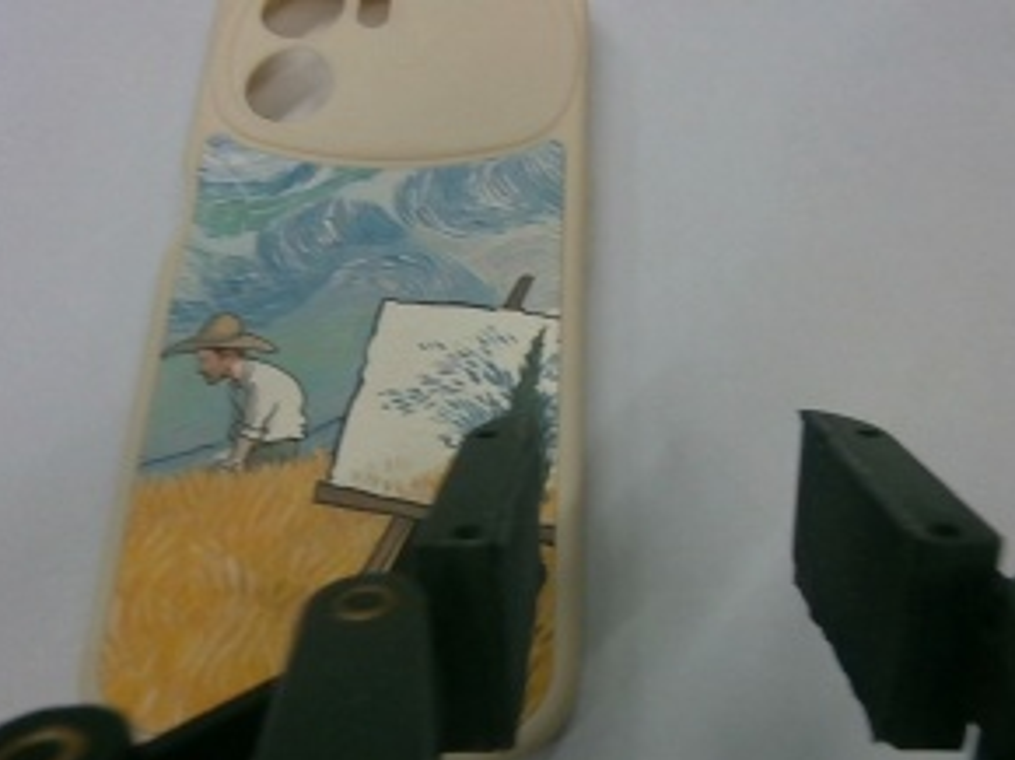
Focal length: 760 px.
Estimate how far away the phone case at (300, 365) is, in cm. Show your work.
True size ~ 7.9 cm
Opposite edges: (150, 361), (580, 373)
Apparent size = sqrt((580 - 150)**2 + (373 - 361)**2) = 430 px
Depth = focal length * true size / apparent size = 760 * 7.9 / 430 = 14.0 cm
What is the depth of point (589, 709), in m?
0.135
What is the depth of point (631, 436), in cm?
15.2
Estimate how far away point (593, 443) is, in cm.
15.1
